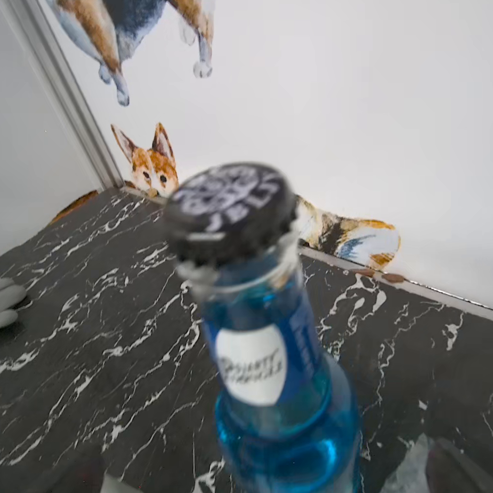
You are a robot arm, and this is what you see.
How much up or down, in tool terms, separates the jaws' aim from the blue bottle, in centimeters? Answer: Up: 1.2 centimetres.
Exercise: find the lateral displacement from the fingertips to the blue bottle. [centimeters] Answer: Right: 0.5 centimetres.
